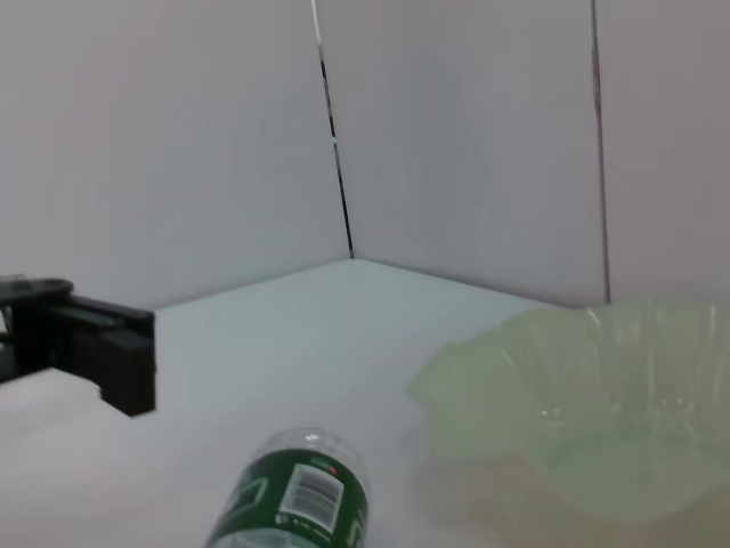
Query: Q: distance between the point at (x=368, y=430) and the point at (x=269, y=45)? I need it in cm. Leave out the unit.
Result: 52.9
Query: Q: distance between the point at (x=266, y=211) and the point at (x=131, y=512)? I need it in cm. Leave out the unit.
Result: 49.8
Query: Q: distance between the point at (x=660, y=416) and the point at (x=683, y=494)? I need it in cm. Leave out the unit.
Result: 7.0
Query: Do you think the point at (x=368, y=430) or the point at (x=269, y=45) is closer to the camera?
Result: point at (x=368, y=430)
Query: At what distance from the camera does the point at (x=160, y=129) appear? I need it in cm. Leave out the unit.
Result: 75.0
